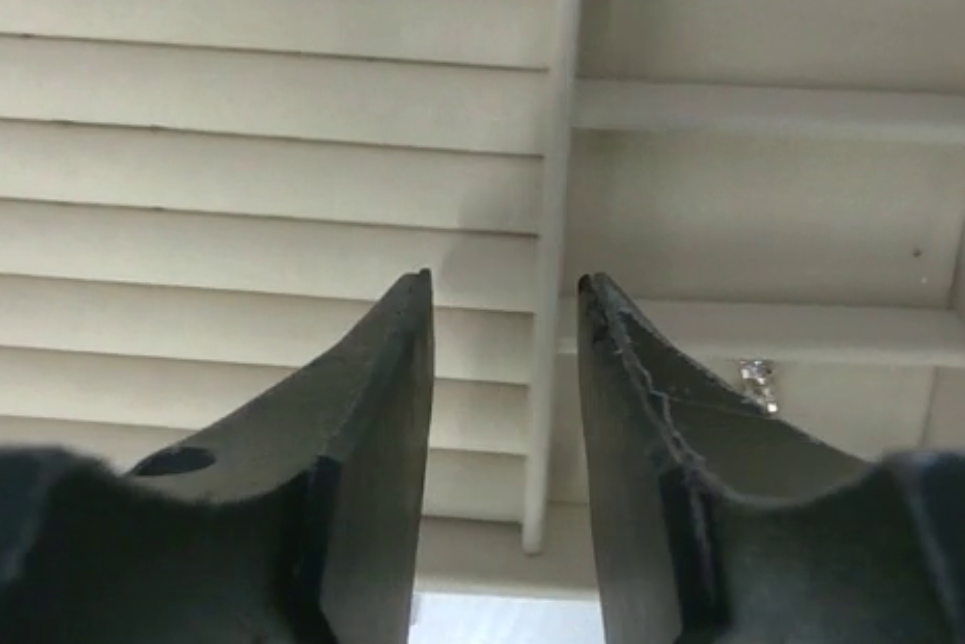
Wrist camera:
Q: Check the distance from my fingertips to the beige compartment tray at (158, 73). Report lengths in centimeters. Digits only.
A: 6.9
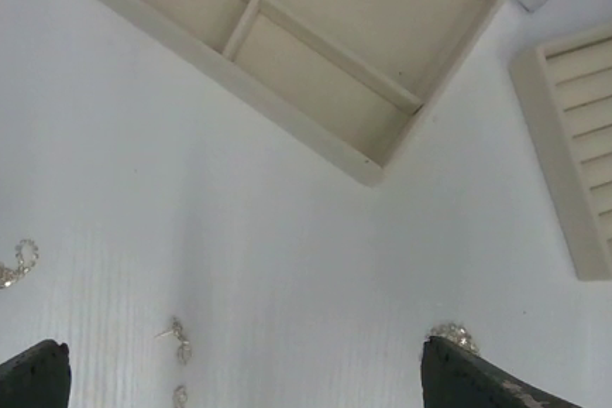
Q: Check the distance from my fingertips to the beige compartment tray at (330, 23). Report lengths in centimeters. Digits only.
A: 25.0
